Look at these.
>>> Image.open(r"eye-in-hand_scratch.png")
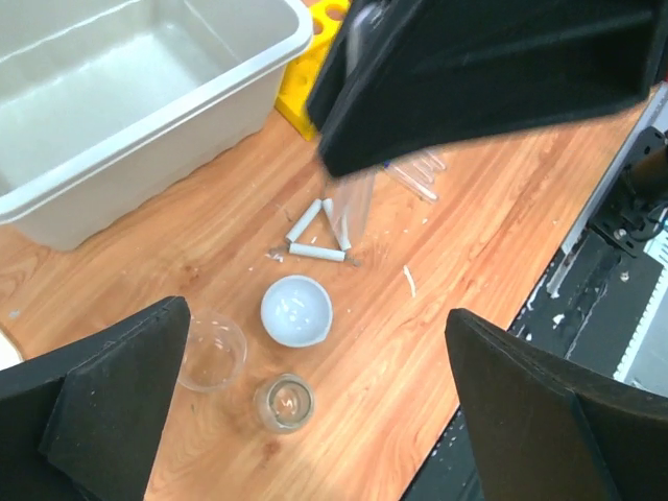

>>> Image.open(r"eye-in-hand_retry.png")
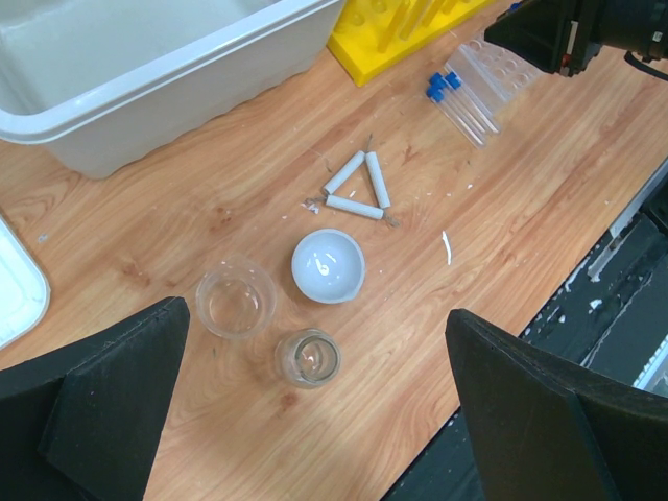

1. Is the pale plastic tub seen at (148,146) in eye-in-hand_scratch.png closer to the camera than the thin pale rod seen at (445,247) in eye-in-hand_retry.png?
Yes
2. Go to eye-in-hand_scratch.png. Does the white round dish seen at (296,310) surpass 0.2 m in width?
No
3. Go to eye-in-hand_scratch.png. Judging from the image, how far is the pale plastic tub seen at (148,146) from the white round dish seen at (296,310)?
0.185 m
